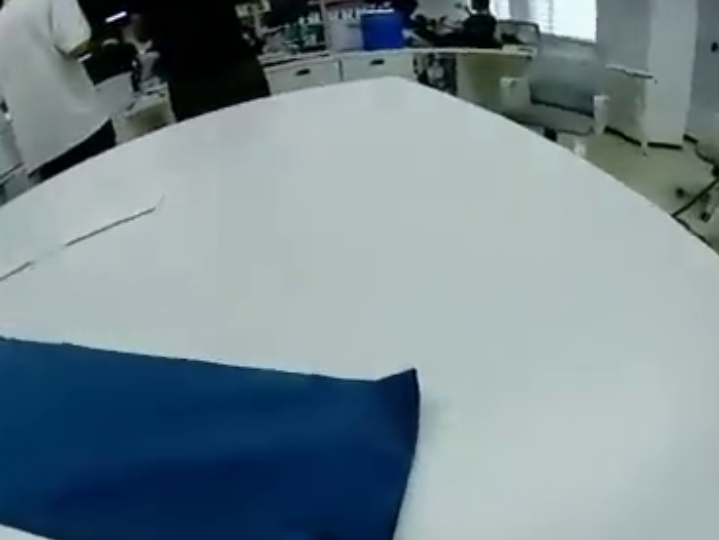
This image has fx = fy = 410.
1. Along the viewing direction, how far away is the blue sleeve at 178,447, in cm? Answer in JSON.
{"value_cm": 15}
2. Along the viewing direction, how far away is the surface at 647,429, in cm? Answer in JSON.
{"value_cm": 13}
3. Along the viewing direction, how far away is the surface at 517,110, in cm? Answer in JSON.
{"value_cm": 222}
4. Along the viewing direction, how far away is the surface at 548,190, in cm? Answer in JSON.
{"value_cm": 33}
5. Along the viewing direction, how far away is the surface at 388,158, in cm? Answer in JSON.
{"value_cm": 41}
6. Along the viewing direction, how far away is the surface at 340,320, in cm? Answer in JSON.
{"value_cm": 21}
